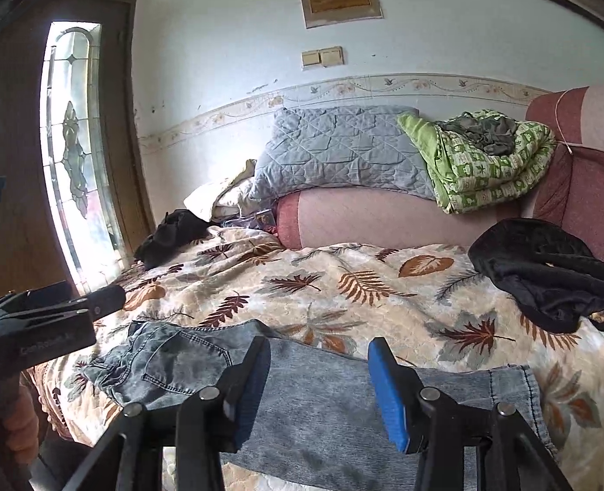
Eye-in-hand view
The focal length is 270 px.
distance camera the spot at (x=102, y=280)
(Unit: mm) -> 1054 millimeters.
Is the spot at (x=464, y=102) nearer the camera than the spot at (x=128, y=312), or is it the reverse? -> The spot at (x=128, y=312).
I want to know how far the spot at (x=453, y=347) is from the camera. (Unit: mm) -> 332 millimeters.
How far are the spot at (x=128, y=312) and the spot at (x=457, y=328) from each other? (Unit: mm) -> 721 millimeters.
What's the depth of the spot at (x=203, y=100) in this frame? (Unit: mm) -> 1137 millimeters.
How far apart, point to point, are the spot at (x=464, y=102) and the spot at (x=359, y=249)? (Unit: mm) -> 754 millimeters.
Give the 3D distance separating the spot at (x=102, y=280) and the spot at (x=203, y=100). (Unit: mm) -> 1019 millimeters.
